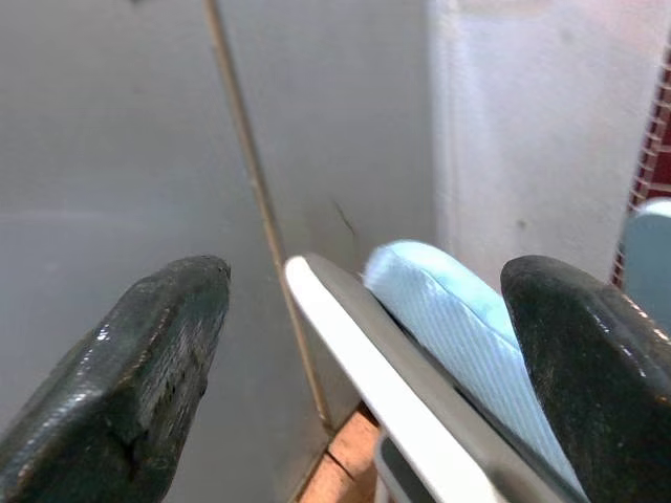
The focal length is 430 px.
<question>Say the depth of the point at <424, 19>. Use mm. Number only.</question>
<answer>652</answer>
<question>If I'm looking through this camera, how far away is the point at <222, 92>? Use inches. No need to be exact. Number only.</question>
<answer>17</answer>
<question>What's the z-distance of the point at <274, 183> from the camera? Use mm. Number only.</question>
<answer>517</answer>
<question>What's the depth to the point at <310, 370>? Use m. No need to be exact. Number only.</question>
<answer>0.70</answer>
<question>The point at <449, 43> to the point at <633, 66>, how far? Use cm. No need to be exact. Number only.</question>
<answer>26</answer>
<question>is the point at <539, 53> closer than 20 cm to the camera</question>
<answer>No.</answer>
